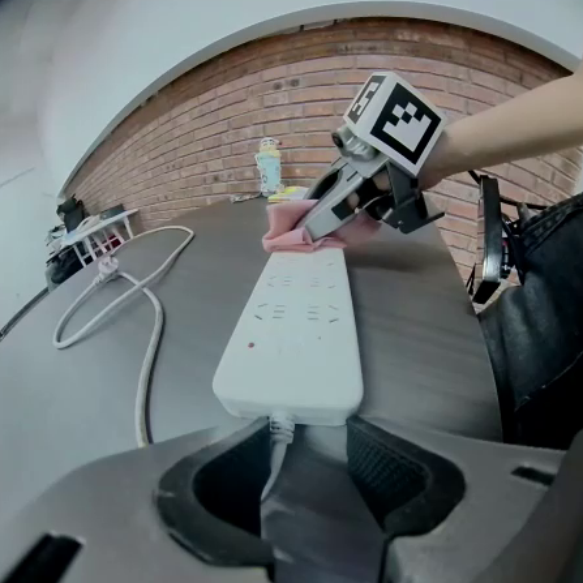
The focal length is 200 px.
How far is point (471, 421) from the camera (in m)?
0.103
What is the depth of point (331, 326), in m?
0.133
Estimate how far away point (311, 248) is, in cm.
21.9
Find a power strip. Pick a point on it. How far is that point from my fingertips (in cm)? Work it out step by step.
Where the fingertips would meet: at (319, 412), depth ≈ 11.0 cm
Power strip: at (291, 334), depth ≈ 12.8 cm
Forward = object depth − fingertip depth = 12.8 − 11.0 = 1.8 cm
Right of the fingertips ≈ -1.7 cm
Down from the fingertips ≈ -4.5 cm
Total distance = √(forward² + right² + down²) = √(1.8² + (-1.7)² + (-4.5)²) = 5.1 cm
